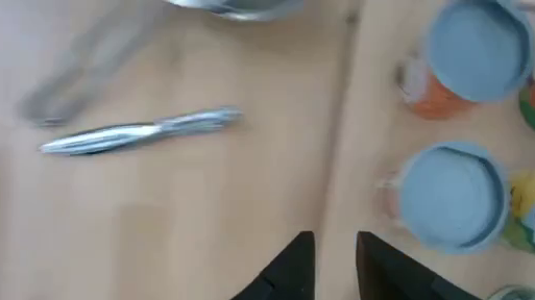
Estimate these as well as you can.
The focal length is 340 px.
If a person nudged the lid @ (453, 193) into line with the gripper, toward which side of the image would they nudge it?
Left

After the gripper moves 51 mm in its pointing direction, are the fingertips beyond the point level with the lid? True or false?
False

